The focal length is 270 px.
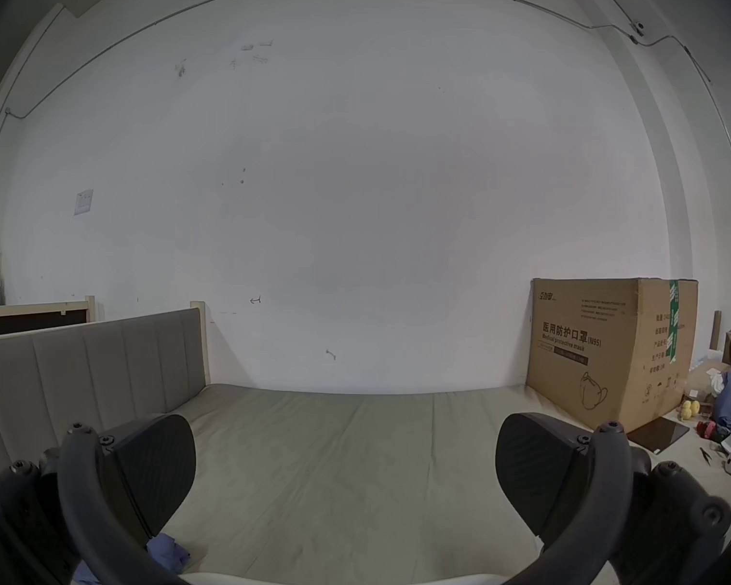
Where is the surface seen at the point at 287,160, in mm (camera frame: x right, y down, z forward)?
(-345, -593, 1105)

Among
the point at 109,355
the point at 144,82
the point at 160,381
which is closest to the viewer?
the point at 109,355

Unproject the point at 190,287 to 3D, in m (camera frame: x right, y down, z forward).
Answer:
(-0.829, -0.017, 1.123)

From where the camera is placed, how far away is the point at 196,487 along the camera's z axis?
0.441 meters

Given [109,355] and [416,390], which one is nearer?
[109,355]

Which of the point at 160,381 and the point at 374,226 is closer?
the point at 160,381

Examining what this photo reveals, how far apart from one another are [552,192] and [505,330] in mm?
716

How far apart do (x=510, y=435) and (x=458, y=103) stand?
4.762ft

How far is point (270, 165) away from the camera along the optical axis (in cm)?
110.5

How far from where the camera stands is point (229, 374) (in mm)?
1136

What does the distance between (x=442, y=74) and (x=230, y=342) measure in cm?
169.0

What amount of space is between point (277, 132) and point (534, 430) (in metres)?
1.379

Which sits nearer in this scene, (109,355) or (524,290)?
(109,355)

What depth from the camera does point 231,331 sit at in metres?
1.132

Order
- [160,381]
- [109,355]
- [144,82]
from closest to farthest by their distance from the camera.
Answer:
[109,355]
[160,381]
[144,82]

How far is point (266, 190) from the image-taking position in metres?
1.110

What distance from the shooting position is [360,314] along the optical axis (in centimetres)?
113.3

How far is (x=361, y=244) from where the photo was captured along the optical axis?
1.121 meters

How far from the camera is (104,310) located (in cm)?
111.4

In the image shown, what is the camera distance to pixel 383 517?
0.435 metres

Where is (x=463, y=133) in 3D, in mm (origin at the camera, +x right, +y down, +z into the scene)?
(472, -733, 1091)

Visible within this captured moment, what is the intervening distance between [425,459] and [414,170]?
3.548ft

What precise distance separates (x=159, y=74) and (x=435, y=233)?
2045 mm
